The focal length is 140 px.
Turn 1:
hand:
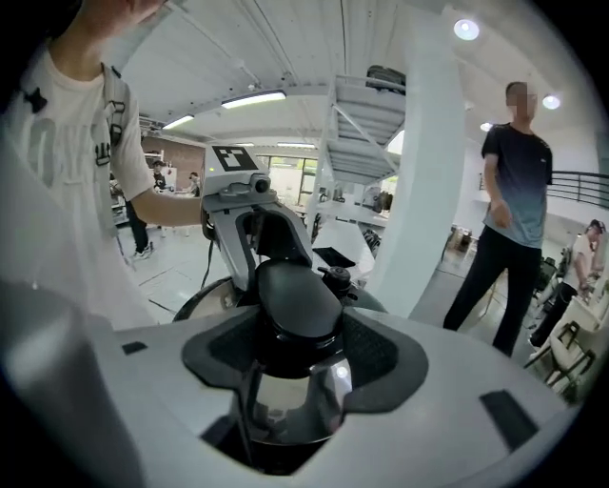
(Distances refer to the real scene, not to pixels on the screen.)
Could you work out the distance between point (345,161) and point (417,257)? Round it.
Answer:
39 inches
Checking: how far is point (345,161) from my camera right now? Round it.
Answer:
45 inches
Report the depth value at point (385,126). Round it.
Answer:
39 inches
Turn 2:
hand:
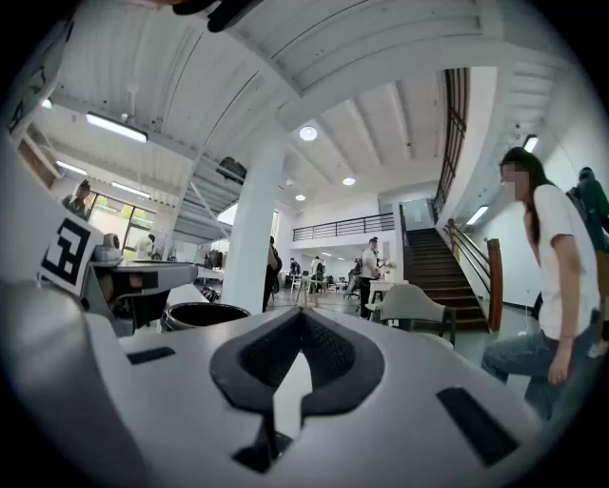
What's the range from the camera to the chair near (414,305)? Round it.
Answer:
33 inches
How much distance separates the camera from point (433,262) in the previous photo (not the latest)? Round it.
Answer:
21 inches
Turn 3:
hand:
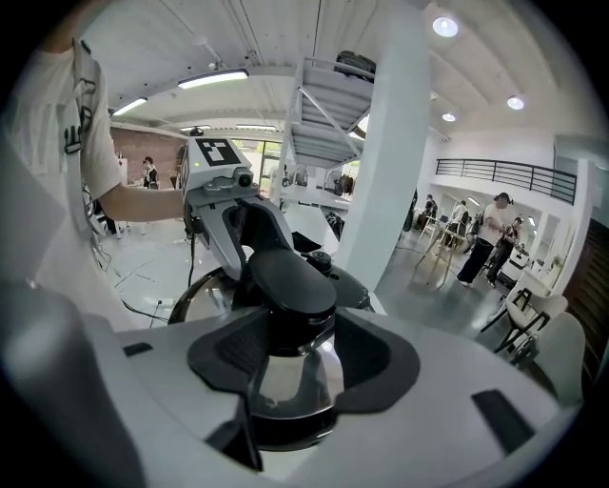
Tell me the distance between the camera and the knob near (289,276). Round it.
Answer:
5 inches
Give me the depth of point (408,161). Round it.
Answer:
21 inches
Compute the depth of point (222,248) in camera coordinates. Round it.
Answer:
5 inches
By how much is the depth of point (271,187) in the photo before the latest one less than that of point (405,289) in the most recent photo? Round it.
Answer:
13 inches
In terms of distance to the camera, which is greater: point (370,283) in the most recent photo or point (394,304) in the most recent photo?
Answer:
point (394,304) in the most recent photo
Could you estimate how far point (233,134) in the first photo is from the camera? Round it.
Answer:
157 inches
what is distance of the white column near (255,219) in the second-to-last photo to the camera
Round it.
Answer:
41 inches
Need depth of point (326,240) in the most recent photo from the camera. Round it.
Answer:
53 inches
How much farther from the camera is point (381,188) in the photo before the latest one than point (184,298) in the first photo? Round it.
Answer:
188 inches
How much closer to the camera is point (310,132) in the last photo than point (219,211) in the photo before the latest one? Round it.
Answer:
42 inches
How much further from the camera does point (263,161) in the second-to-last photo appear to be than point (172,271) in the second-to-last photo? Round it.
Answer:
40 inches
